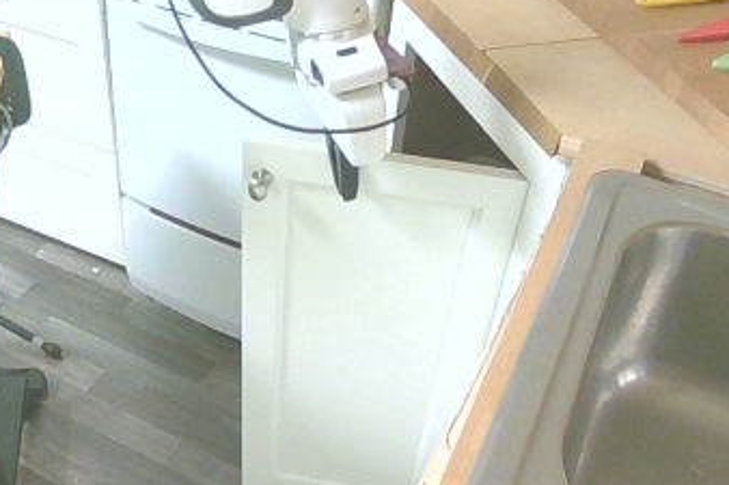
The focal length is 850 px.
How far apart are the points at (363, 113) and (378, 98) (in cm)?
2.1
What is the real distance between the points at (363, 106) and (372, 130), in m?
0.03
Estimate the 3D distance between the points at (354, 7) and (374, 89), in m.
0.08
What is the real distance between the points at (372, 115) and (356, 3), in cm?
11.1
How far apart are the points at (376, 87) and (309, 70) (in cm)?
7.1
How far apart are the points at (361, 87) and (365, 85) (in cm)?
0.5
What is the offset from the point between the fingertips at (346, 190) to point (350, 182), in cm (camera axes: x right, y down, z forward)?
0.4, -1.0, -1.7
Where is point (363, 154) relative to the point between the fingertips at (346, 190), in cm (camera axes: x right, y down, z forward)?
0.7, -3.6, -14.2
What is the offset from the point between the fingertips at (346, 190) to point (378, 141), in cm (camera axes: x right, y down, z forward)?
2.2, -4.9, -14.4
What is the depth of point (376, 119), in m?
0.83
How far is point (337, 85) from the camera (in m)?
0.81
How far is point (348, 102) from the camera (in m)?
0.82
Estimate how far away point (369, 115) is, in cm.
82.7
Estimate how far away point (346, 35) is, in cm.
83.5
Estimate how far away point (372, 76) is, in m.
0.82
